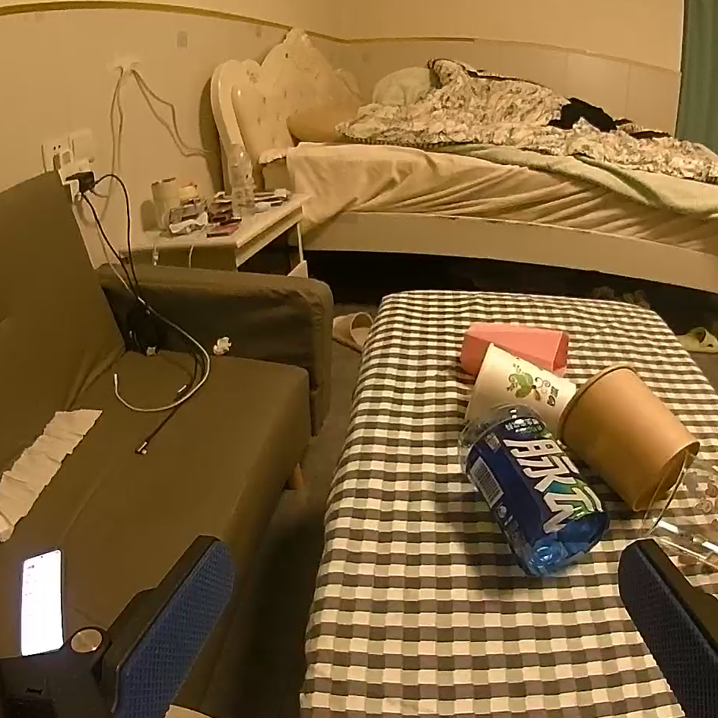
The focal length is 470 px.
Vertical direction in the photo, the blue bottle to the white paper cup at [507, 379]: up.
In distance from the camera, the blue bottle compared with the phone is closer.
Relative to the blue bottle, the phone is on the left in the image.
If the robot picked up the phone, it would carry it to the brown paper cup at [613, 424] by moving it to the right in the frame.
